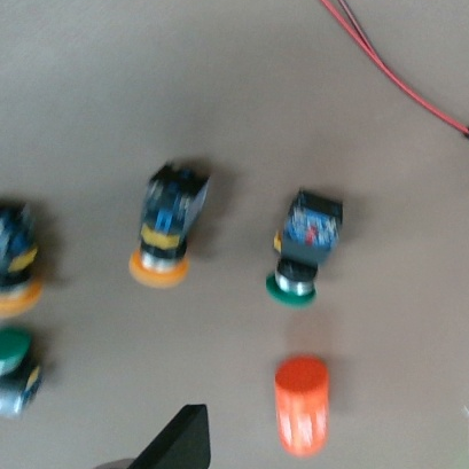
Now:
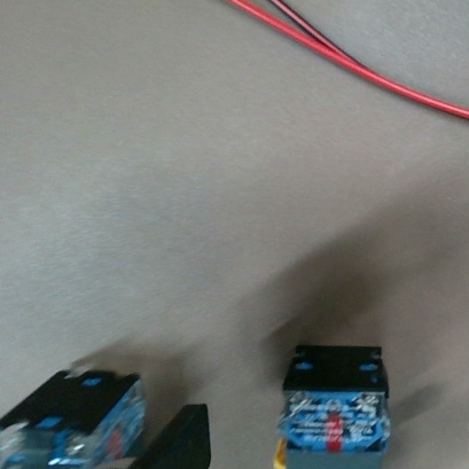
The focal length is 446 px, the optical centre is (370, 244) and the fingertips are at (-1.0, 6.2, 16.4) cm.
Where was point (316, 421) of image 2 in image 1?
[304, 227]
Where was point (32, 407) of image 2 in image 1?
[162, 176]
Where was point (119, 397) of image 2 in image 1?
[202, 185]
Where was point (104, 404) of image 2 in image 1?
[196, 187]
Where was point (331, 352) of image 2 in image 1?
[317, 197]
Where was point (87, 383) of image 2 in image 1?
[182, 176]
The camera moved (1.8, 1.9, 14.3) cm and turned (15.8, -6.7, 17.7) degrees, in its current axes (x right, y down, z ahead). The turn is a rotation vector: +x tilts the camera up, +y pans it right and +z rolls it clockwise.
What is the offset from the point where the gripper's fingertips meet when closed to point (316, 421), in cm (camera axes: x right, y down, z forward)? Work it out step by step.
Same point in image 1: (304, 227)
Lens distortion: small
Without the rotation = (304, 227) rotated by (-15.8, 6.7, -17.7) degrees = (372, 363)
Shift in y = 363 - 421 = -58 px
Pixels from centre = 363 - 244 = 119 px
Depth = (focal length * move down - pixels from centre * move ahead) / shift = (446 * 1.9 - 119 * 14.3) / (-58) = (847.4 - 1701.7) / (-58) = -854.3 / (-58) = 14.7 cm
Right of the camera = (x - centre x) * depth / focal length = (316 - 370) * 14.7 / 446 = -1.8 cm
Down from the camera = (y - centre y) * depth / focal length = (421 - 244) * 14.7 / 446 = 5.8 cm
Offset = (right, down, depth) - fingertips = (-1.8, 5.8, 14.7) - (-1.0, 6.2, 16.4) = (-0.8, -0.4, -1.7) cm
Is that point where the fingertips would close? yes
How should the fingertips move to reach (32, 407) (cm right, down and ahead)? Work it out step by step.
Same point in image 1: (162, 176)
Lens distortion: small
Without the rotation = (162, 176) rotated by (-15.8, 6.7, -17.7) degrees = (228, 355)
Shift in x = 228 - 32 = 196 px
Pixels from centre = 228 - 370 = -142 px
Depth = (focal length * move right - pixels from centre * move ahead) / shift = (446 * 1.8 - (-142) * 14.3) / 196 = (802.8 - (-2030.6)) / 196 = 2833.4 / 196 = 14.5 cm
Right of the camera = (x - centre x) * depth / focal length = (32 - 370) * 14.5 / 446 = -11.0 cm
Down from the camera = (y - centre y) * depth / focal length = (407 - 244) * 14.5 / 446 = 5.3 cm
Offset = (right, down, depth) - fingertips = (-11.0, 5.3, 14.5) - (-1.0, 6.2, 16.4) = (-10.0, -0.9, -1.9) cm
Is that point where the fingertips would close? no
